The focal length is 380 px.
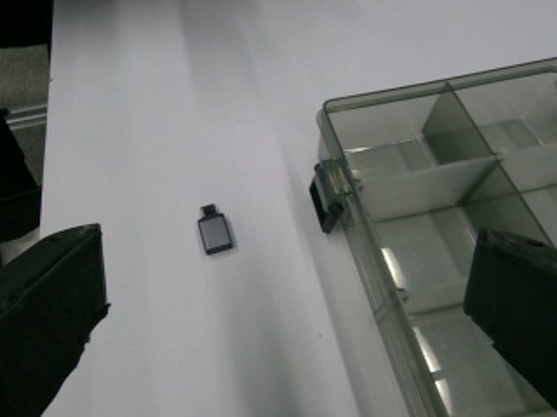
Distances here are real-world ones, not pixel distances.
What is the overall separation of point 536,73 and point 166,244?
209 mm

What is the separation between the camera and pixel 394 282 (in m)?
0.142

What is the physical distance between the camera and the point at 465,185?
185 millimetres

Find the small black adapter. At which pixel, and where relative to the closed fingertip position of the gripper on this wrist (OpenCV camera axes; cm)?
(214, 235), offset (-3.2, 0.7, 7.7)

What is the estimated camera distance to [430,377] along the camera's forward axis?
12.7 cm

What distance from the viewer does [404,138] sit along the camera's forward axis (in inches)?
8.82

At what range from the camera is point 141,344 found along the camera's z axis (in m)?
0.169

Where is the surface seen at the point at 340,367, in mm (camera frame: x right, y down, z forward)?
(26, 69, 166)

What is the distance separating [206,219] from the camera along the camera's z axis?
7.61 inches

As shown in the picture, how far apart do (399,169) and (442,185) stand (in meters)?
0.039

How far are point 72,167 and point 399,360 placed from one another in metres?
0.202

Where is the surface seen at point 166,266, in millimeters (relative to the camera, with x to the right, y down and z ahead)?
(-57, 30, 188)

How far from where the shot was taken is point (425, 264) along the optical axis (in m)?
0.189

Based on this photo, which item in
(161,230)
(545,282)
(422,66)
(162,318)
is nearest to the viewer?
(545,282)

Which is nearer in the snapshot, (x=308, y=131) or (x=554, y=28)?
(x=308, y=131)

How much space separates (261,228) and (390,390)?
0.094 meters

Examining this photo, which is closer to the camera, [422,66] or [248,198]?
[248,198]

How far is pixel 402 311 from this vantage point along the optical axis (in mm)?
138
